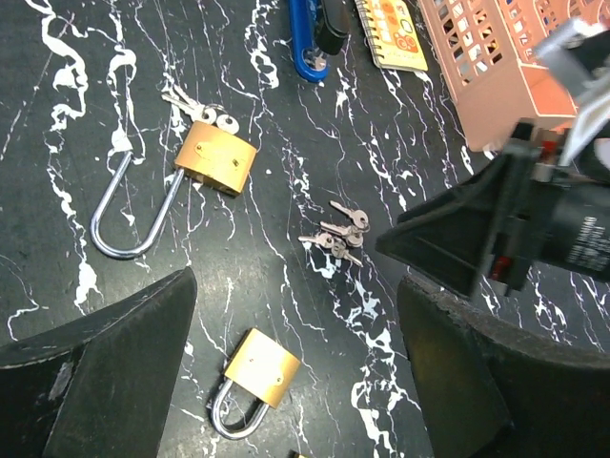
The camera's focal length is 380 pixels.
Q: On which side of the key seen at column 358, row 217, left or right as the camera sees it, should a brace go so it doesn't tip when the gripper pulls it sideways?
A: Left
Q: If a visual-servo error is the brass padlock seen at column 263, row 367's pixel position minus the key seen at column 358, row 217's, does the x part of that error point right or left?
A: Left
